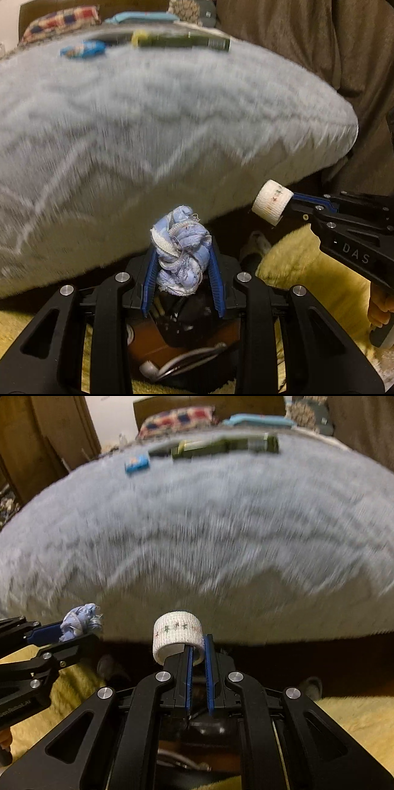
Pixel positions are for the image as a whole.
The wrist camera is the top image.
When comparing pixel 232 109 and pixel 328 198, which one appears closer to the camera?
pixel 328 198

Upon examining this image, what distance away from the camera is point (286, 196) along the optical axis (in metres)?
0.136

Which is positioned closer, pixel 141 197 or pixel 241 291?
pixel 241 291

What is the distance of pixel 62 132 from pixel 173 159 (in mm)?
86

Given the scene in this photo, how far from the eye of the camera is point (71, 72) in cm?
11.5

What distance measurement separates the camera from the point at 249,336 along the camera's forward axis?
0.047 m

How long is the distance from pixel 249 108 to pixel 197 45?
0.607 ft

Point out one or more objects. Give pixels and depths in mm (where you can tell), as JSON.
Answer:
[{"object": "cable", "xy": [172, 361]}, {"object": "long green box", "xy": [184, 41], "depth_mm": 209}, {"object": "grey furry bed cover", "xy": [138, 127], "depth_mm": 121}, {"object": "blue wrapper", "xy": [82, 50], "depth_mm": 149}]

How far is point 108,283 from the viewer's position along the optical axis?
0.227 ft

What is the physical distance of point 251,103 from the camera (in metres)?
0.168

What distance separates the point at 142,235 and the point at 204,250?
11.8 centimetres

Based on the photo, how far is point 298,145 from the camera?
22.6 cm

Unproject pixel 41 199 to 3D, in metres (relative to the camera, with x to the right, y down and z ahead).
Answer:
(-0.108, 0.002, 0.097)

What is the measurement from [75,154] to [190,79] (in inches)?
4.46

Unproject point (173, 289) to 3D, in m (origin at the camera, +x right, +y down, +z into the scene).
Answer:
(-0.012, 0.051, 0.095)

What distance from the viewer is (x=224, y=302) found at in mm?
65

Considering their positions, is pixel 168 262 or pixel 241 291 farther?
pixel 168 262

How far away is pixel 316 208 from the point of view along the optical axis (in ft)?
0.344
